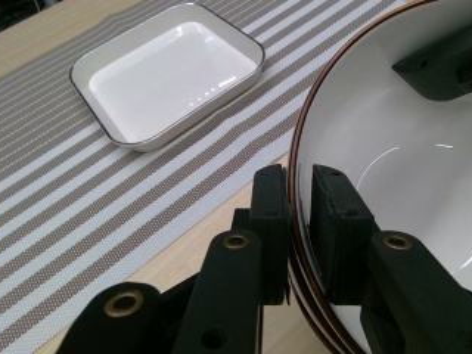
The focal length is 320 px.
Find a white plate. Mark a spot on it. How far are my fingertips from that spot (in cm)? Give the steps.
Where the fingertips would meet: at (297, 198), depth ≈ 11.4 cm
White plate: at (160, 77), depth ≈ 30.7 cm
Ahead = object depth - fingertip depth = 30.7 - 11.4 = 19.3 cm
Right of the fingertips ≈ -11.5 cm
Down from the fingertips ≈ -10.3 cm
Total distance = √(ahead² + right² + down²) = √(19.3² + (-11.5)² + (-10.3)²) = 24.7 cm
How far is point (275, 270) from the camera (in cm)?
7.8
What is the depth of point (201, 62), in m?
0.310
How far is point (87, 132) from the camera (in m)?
0.283
